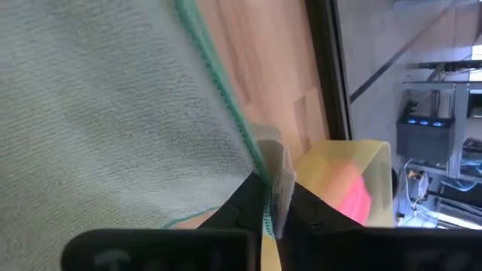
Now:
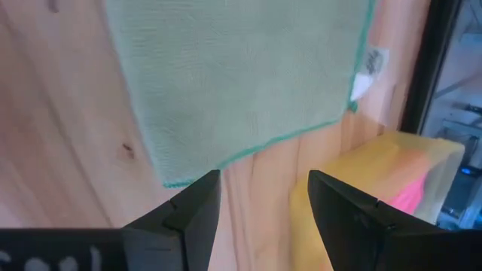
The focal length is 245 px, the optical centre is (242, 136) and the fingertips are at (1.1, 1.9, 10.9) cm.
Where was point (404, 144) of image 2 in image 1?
[331, 156]
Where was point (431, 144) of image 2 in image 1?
[357, 148]
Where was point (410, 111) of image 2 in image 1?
[331, 115]
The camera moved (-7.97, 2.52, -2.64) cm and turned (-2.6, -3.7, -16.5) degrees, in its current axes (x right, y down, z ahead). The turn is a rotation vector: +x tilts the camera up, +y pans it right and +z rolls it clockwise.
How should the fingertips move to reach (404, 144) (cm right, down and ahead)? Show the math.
Match in image 1: (331, 156)
Lens distortion: small
With the camera's turn undone = (331, 156) rotated by (2.6, 3.7, 16.5) degrees = (341, 173)
Parallax in x = 341 - 404 = -63 px
Pixels from centre = 341 - 242 = 99 px
Depth = (focal length * move right - pixels from centre * move ahead) / parallax = (245 * (-7.97) - 99 * (-2.64)) / (-63) = (-1952.65 - (-261.36)) / (-63) = -1691.29 / (-63) = 26.8 cm
Right of the camera ~ 18.0 cm
Down from the camera ~ 0.9 cm
Offset = (right, down, depth) - fingertips = (18.0, 0.9, 26.8) - (1.1, 1.9, 10.9) = (16.9, -1.0, 15.9) cm
Is that point where the fingertips would close? no
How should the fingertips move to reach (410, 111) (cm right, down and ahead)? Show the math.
Match in image 1: (331, 115)
Lens distortion: small
With the camera's turn undone = (331, 115) rotated by (2.6, 3.7, 16.5) degrees = (353, 132)
Parallax in x = 353 - 410 = -57 px
Pixels from centre = 353 - 242 = 111 px
Depth = (focal length * move right - pixels from centre * move ahead) / parallax = (245 * (-7.97) - 111 * (-2.64)) / (-57) = (-1952.65 - (-293.04)) / (-57) = -1659.61 / (-57) = 29.1 cm
Right of the camera ~ 20.2 cm
Down from the camera ~ -3.0 cm
Offset = (right, down, depth) - fingertips = (20.2, -3.0, 29.1) - (1.1, 1.9, 10.9) = (19.1, -4.9, 18.2) cm
Is that point where the fingertips would close? no
